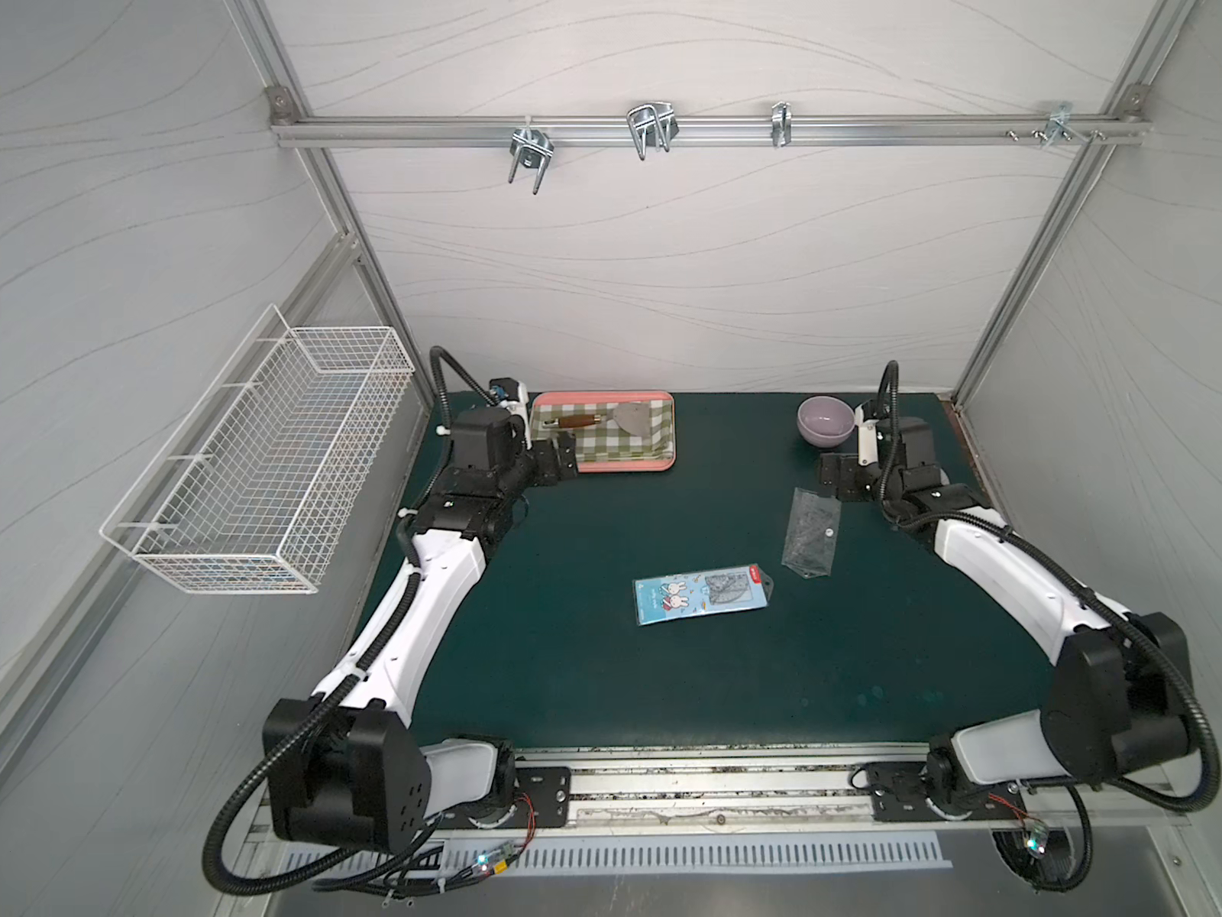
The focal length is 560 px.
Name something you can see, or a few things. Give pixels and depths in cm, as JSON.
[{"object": "metal corner bracket", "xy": [1060, 116], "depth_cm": 77.8}, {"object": "small metal bracket", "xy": [781, 131], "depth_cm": 79.4}, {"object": "aluminium top crossbar", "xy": [286, 130], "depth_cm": 78.1}]
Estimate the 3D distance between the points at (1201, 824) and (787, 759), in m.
0.54
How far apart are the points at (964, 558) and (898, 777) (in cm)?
38.2
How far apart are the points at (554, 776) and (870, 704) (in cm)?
46.6
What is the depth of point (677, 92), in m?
0.81
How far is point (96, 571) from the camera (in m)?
0.53
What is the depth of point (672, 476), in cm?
111.0
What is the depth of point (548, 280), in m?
1.05
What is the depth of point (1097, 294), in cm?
88.6
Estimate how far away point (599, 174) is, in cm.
88.8
